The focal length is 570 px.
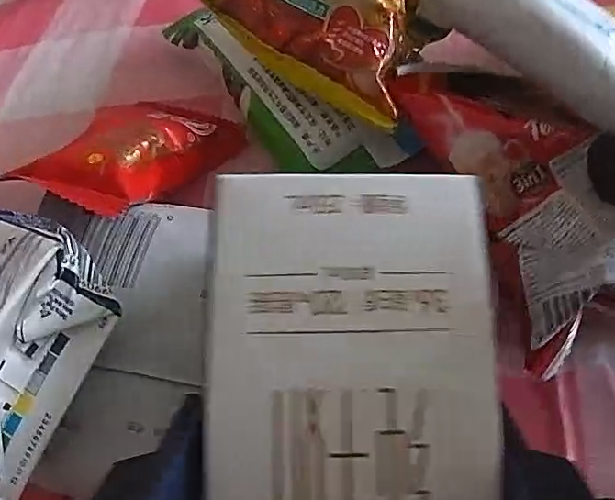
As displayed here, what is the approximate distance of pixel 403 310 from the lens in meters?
0.10

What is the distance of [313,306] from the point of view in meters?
0.10

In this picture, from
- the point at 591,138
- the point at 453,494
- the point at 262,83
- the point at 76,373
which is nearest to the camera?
the point at 453,494

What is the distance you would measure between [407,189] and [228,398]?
5.4cm

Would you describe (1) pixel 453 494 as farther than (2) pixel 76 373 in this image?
No

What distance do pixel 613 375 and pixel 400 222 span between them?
84mm

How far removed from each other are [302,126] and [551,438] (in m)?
0.12

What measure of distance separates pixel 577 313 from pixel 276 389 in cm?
7.5

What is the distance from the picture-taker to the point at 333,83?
16.0 centimetres

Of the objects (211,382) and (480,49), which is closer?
(211,382)

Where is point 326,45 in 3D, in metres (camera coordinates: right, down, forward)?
(0.005, -0.060, 0.157)

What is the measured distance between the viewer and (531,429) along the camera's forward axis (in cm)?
13.5

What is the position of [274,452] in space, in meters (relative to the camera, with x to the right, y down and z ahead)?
(-0.006, 0.036, 0.096)

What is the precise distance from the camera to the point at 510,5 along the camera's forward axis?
14.2 centimetres

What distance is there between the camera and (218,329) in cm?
10.4

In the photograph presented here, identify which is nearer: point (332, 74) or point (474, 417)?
point (474, 417)

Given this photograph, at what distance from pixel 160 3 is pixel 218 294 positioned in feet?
0.69

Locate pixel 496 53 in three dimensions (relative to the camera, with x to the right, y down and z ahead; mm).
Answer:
(54, -57, 150)

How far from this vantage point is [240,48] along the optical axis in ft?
0.62

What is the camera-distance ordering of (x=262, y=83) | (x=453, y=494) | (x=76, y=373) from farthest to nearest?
(x=262, y=83) > (x=76, y=373) > (x=453, y=494)

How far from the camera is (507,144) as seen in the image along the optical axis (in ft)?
0.49

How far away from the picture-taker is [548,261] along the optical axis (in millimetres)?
132
